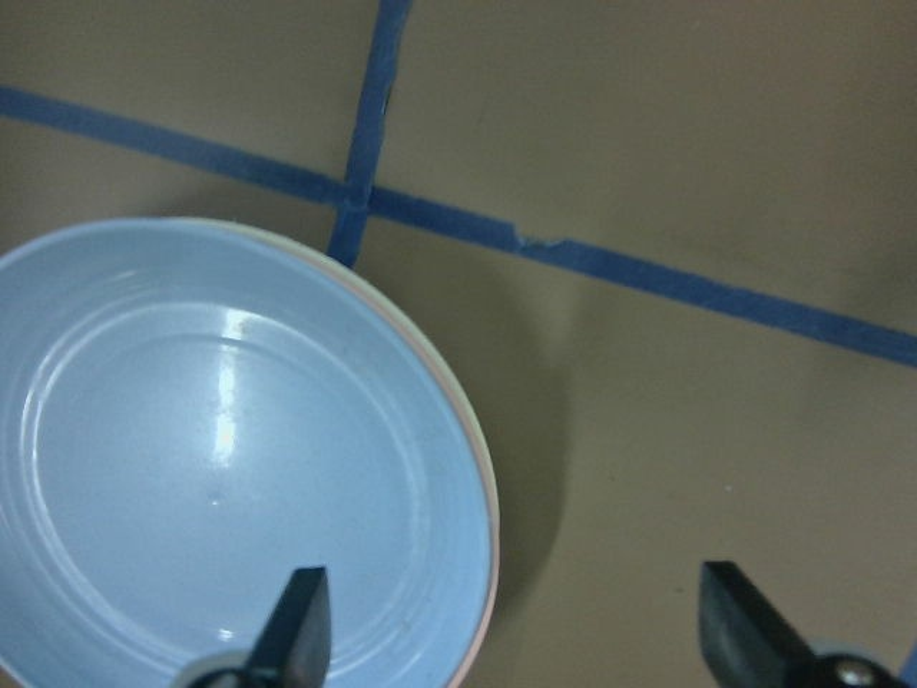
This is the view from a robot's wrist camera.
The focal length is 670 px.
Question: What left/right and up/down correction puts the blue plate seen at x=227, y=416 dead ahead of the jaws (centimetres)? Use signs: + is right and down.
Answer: (-9.9, -2.1)

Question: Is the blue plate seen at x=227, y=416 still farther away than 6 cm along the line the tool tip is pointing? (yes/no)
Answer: yes

